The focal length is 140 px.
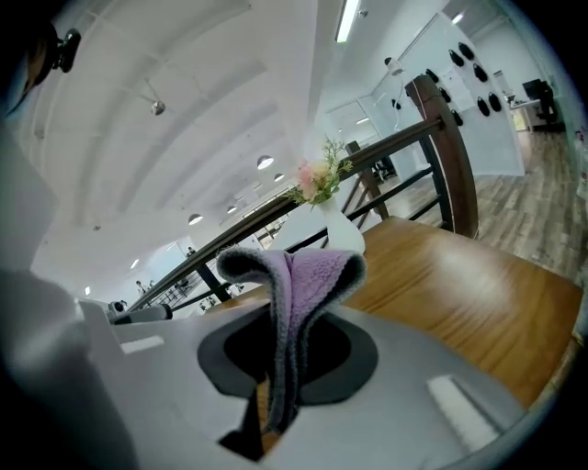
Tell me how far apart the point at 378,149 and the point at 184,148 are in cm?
478.3

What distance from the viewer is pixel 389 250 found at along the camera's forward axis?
41.5 centimetres

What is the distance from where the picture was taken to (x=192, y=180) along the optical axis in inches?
172.14

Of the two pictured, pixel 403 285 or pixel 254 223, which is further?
pixel 254 223

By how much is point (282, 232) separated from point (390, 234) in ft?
5.93

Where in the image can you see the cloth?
(303, 276)

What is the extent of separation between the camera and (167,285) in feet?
2.69

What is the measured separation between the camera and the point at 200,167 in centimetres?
409.5

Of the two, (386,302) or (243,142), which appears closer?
(386,302)

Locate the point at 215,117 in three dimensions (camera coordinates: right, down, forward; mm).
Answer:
(-2019, -3067, 2783)

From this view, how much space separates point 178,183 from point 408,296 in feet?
20.01

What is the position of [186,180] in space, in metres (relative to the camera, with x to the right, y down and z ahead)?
(-3.848, -1.938, 4.185)

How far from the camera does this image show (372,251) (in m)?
0.46

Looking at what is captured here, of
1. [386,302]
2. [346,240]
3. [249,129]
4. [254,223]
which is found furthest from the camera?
[249,129]

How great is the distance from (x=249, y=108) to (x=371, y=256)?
183.75 inches

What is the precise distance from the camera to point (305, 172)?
344 mm

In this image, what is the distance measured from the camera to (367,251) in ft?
1.58

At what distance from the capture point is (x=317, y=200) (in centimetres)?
38.5
